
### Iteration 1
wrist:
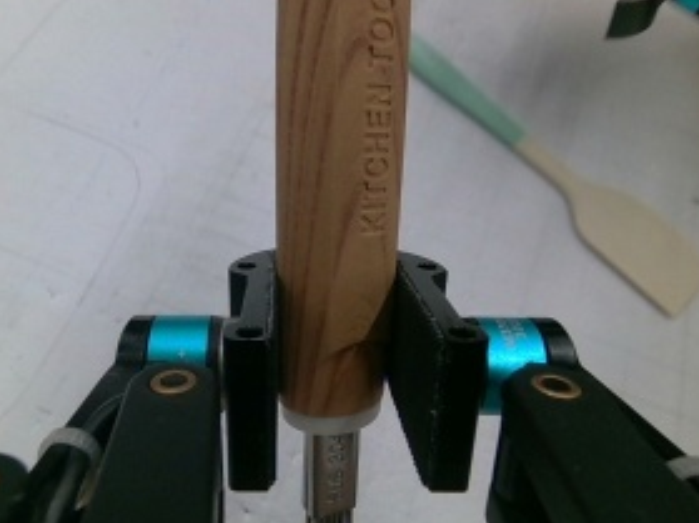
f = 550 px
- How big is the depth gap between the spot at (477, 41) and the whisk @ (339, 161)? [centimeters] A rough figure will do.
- 24cm

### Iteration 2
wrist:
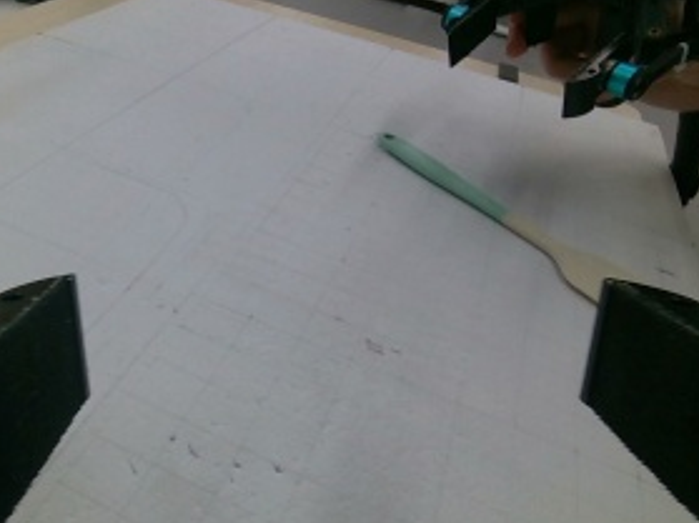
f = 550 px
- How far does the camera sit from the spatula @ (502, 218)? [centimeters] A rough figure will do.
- 34cm
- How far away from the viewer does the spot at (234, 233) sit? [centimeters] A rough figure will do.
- 28cm
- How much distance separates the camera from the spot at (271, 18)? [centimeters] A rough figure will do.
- 54cm
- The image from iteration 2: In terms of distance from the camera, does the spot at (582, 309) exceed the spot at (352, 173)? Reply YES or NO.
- NO

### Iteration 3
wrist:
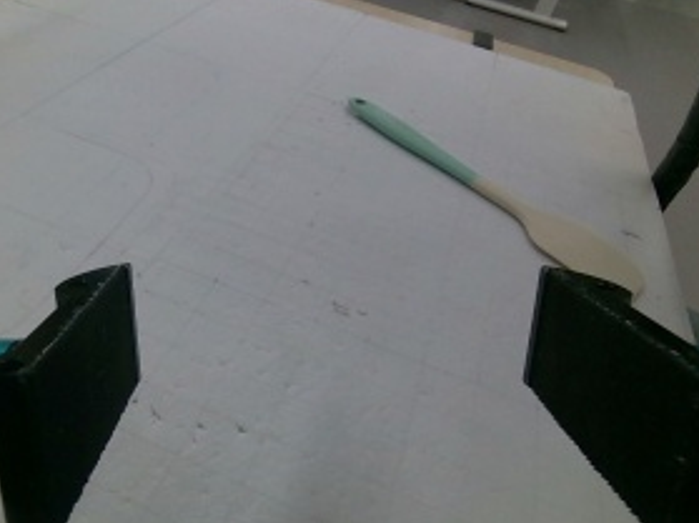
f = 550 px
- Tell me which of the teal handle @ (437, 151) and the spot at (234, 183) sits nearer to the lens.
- the spot at (234, 183)
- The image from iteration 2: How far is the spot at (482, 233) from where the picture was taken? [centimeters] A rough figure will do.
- 33cm
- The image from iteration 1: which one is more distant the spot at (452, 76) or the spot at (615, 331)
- the spot at (452, 76)
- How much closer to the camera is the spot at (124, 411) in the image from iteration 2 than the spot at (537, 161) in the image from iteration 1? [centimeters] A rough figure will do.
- 9cm
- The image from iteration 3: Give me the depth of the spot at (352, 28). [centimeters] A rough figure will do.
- 50cm
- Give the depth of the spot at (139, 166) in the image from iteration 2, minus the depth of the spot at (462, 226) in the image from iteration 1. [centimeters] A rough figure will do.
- 4cm
